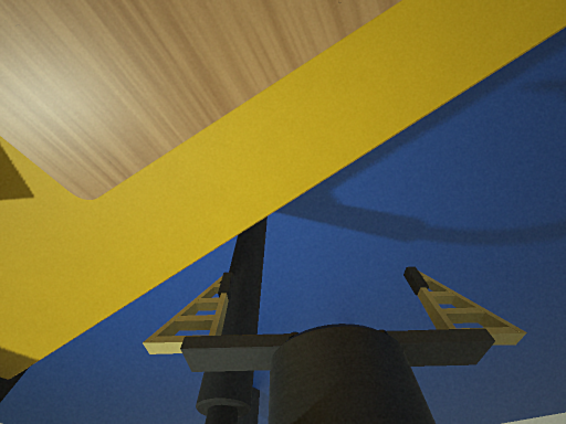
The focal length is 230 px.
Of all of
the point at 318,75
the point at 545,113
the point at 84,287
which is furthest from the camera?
the point at 545,113

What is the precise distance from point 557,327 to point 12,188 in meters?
2.551

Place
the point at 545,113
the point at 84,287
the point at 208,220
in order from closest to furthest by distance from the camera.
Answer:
the point at 208,220, the point at 84,287, the point at 545,113

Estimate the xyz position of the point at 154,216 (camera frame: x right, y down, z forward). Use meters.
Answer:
(-0.103, 0.004, 0.182)

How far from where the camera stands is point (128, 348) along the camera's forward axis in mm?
1626

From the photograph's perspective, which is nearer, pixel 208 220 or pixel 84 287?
pixel 208 220

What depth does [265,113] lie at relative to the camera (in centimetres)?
14.0

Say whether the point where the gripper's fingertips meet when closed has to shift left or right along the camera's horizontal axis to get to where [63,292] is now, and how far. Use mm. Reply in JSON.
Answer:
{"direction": "left", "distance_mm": 247}

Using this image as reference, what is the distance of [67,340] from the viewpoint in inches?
11.30

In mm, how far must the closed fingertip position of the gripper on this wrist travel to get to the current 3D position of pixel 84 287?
244

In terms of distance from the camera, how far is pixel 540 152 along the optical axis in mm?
843

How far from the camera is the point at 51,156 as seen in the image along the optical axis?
0.504 feet

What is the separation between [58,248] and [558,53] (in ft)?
4.027

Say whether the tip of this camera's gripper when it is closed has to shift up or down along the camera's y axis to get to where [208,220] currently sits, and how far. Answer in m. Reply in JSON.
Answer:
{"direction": "up", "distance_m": 0.031}

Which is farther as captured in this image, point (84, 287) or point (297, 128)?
point (84, 287)

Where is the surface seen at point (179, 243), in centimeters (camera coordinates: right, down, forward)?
(-9.0, 2.7, 19.8)

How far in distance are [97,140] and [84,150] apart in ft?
0.044

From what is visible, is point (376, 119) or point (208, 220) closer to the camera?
point (376, 119)

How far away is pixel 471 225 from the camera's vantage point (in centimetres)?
103.1

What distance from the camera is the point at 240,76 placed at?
12.9 centimetres

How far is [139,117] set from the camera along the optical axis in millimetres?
140

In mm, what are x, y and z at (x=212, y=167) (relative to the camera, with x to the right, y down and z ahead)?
(-49, -31, 159)

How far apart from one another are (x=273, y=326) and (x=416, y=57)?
159.4cm

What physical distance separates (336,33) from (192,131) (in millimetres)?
99

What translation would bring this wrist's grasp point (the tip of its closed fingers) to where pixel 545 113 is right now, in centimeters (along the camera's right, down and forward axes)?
(86.2, -37.1, 62.7)

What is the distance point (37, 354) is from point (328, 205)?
872 millimetres

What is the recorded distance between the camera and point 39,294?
23.6 centimetres
